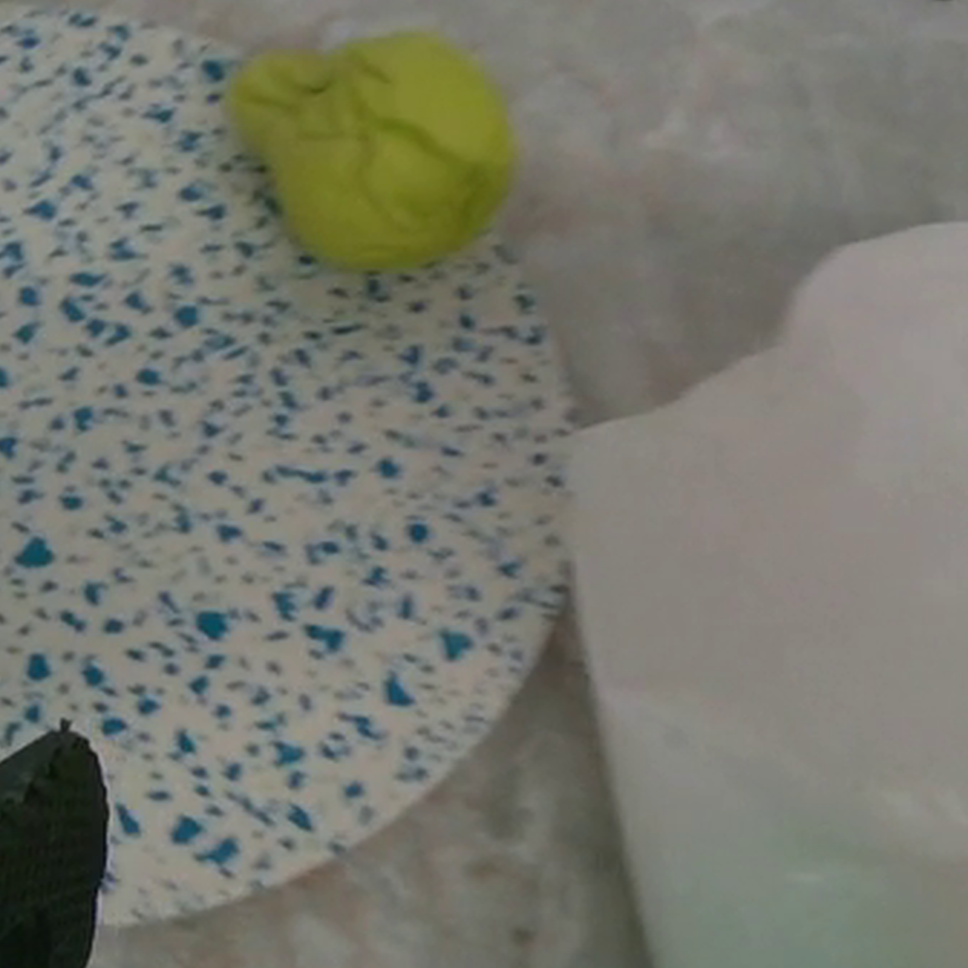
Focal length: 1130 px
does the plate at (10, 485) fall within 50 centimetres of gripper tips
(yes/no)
yes
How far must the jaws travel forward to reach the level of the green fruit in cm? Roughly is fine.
Still 22 centimetres.
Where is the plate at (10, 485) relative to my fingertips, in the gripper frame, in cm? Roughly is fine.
The gripper should go 13 centimetres left, 7 centimetres down and 15 centimetres forward.
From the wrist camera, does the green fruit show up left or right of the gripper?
From what I can see, left.
